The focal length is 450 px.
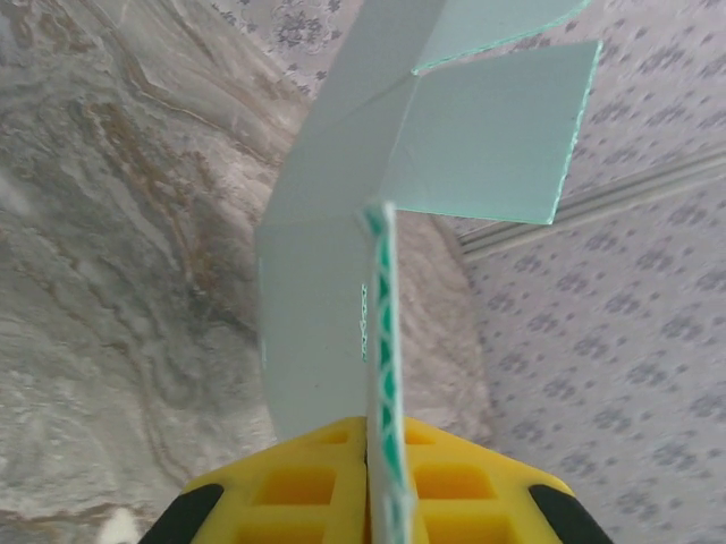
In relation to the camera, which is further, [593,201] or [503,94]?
[593,201]

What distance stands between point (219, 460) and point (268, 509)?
0.246 m

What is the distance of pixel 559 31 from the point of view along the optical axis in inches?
19.29

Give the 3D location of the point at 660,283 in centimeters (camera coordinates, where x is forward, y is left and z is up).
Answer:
(68.9, -45.6, -1.7)

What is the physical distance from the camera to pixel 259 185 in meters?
0.389

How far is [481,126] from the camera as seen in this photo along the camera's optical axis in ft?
0.568

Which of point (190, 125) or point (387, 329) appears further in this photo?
point (190, 125)

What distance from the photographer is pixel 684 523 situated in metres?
0.576

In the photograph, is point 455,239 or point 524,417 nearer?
point 524,417

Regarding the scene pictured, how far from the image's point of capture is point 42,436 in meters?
0.203

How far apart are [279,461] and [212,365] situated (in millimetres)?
241

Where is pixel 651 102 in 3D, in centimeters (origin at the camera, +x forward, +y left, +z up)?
(59.7, -38.4, 23.1)

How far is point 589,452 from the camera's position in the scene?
66.0 cm

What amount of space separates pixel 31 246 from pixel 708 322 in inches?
30.94

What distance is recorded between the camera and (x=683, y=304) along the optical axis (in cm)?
66.1

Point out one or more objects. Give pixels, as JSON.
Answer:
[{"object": "card", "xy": [329, 261]}]

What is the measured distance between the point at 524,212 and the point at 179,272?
224mm

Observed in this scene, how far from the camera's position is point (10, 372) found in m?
0.200
